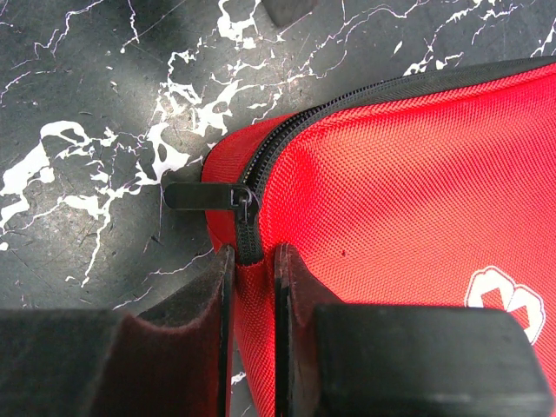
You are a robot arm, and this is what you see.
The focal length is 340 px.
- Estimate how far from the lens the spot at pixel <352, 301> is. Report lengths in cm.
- 16.2 centimetres.
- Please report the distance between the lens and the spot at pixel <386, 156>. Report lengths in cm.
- 14.1 centimetres.
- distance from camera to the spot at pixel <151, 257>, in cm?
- 20.4 centimetres.
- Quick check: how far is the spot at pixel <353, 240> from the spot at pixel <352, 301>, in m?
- 0.031 metres.
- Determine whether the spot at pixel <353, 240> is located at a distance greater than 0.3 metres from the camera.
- No.
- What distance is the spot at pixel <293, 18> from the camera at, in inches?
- 8.2 inches.
